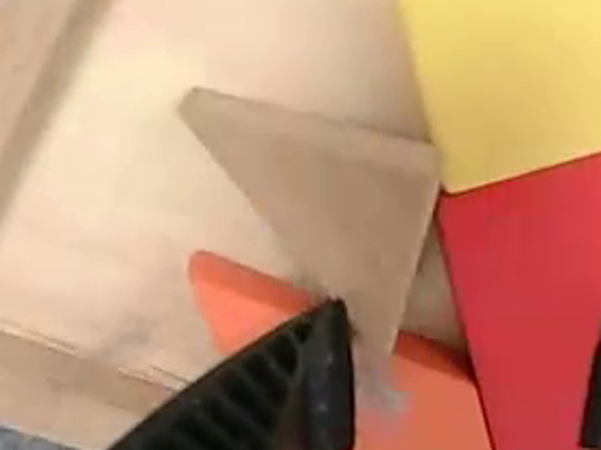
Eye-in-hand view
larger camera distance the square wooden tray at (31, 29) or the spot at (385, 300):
the spot at (385, 300)
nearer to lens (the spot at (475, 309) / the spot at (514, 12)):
the spot at (514, 12)
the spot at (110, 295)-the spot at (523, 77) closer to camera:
the spot at (523, 77)
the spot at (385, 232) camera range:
13.7 cm
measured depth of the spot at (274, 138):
13.2 cm
